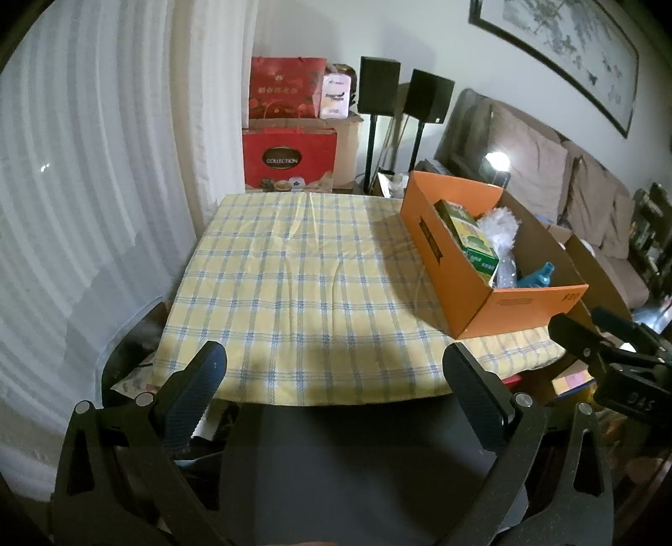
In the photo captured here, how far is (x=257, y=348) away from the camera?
26.5cm

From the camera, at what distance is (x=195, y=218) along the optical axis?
0.518 meters

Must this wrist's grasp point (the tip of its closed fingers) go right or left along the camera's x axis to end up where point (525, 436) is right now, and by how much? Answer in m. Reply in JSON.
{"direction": "right", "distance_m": 0.052}

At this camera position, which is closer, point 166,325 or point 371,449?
point 371,449

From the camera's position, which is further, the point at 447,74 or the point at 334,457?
the point at 447,74

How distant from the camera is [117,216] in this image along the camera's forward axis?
33.3 cm

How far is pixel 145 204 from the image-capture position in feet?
1.306

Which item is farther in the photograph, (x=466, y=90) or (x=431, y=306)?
(x=466, y=90)

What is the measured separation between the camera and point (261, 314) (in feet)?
0.978

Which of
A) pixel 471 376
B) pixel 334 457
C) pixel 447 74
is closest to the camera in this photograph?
pixel 471 376

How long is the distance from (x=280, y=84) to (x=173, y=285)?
0.643 metres

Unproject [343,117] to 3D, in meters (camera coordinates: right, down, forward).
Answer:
(0.033, -0.522, 0.773)

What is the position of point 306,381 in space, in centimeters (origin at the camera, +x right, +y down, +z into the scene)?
(-2.7, 11.0, 24.1)

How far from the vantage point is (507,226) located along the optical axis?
0.392m

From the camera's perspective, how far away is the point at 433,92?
78.8 centimetres

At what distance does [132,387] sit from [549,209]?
5.360 ft

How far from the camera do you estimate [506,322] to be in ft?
0.908

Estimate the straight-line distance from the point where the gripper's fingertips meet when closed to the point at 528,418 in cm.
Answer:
9.9

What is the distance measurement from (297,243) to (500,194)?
1.460 feet

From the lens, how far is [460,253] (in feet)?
0.904

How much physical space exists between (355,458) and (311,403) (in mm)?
71

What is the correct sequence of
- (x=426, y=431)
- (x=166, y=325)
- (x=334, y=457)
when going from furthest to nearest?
(x=166, y=325) → (x=426, y=431) → (x=334, y=457)

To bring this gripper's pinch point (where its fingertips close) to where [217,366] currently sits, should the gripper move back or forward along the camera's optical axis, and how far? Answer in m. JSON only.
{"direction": "back", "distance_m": 0.037}

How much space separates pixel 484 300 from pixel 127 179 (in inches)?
22.35

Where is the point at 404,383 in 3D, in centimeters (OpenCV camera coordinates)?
(7.4, 11.8, 24.6)

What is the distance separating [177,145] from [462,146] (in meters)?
1.193

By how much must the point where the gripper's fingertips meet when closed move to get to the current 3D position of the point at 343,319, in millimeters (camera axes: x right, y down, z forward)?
(12, 23, 174)
